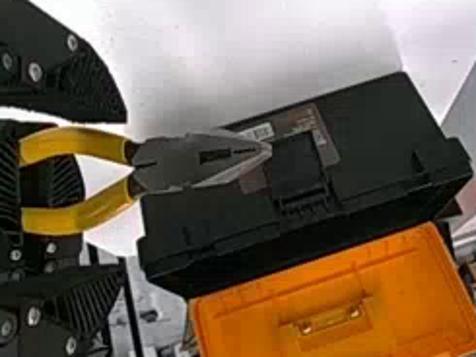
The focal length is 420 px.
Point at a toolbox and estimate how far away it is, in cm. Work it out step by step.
Position in the image: (366, 173)
Opposite edges: (146, 233), (443, 136)
Span in pixels = √((443 − 146)² + (233 − 136)²) = 312 px
Actual span ≈ 32.5 cm
Distance = focal length × actual span ÷ span in pixels = 420 × 32.5 ÷ 312 = 43.8 cm
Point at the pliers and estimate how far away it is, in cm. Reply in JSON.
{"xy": [203, 160], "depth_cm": 16.7}
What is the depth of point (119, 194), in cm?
18.6
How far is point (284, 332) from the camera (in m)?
0.584
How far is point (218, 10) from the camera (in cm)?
33.1
